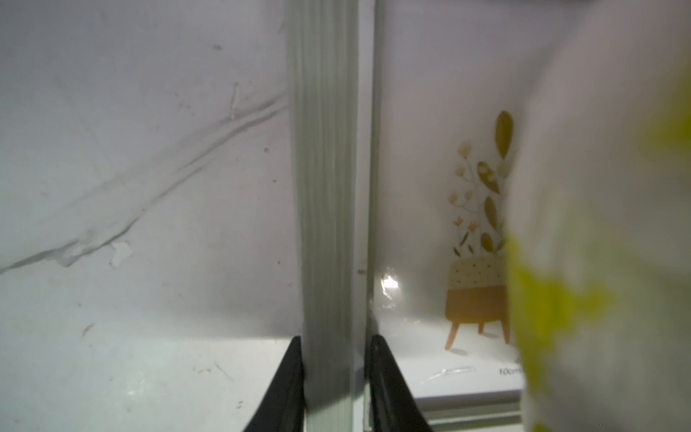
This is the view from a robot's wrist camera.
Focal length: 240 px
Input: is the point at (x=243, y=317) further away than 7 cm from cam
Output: Yes.
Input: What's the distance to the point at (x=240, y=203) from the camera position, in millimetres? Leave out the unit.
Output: 81
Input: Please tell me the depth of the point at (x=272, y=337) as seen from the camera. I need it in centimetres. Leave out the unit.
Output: 9.9
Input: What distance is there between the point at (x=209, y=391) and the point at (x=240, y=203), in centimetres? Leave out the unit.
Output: 8.1
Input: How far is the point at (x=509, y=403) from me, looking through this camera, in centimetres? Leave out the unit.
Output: 11.2
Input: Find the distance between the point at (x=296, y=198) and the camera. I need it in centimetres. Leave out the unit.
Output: 7.6
